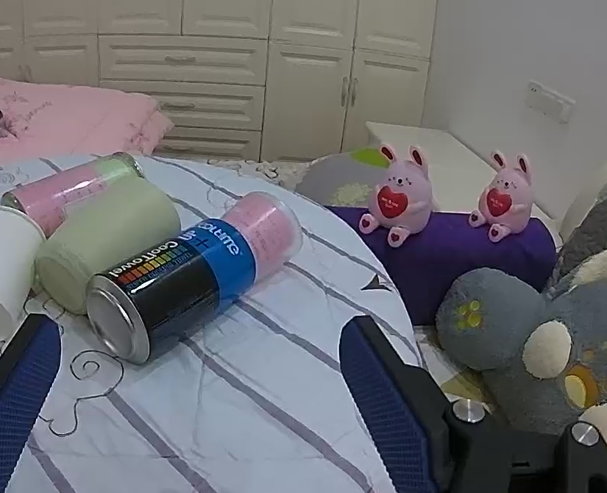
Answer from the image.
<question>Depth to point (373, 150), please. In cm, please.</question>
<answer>Point (373, 150) sits about 151.8 cm away.</answer>
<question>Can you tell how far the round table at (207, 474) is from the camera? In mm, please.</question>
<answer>213 mm from the camera.</answer>
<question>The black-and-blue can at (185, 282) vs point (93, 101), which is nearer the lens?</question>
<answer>It looks like the black-and-blue can at (185, 282) is nearer.</answer>
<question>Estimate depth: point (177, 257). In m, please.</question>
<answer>Looks like 0.283 m.</answer>
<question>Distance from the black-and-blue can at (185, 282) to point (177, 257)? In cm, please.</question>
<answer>1.8 cm</answer>
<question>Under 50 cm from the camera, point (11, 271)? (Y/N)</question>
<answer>Y.</answer>
